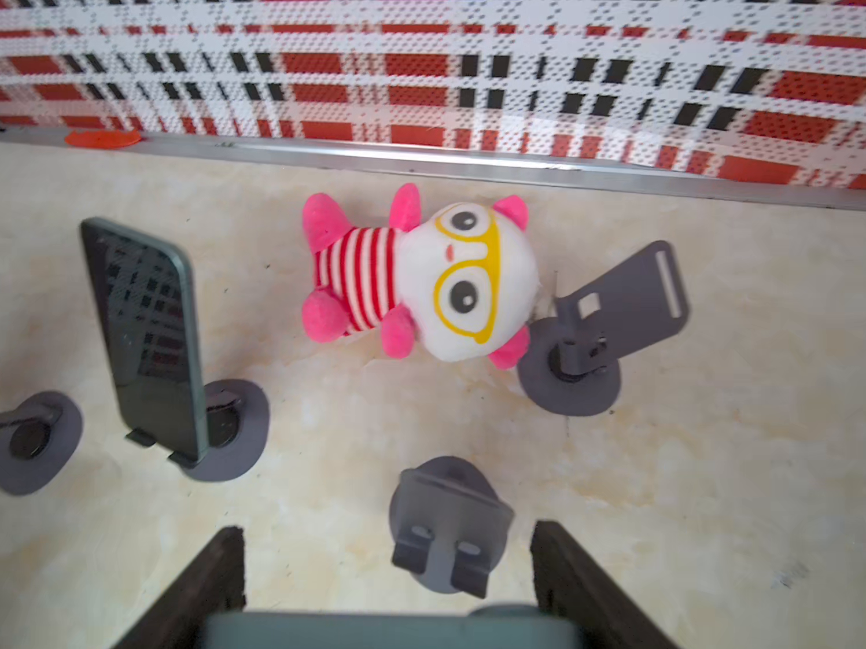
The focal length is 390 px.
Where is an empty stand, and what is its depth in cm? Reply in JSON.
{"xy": [449, 525], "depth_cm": 20.6}
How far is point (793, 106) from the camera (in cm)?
35.2
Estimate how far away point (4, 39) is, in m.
0.456
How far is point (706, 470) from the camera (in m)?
0.285
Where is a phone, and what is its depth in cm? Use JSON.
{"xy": [391, 642], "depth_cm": 6.3}
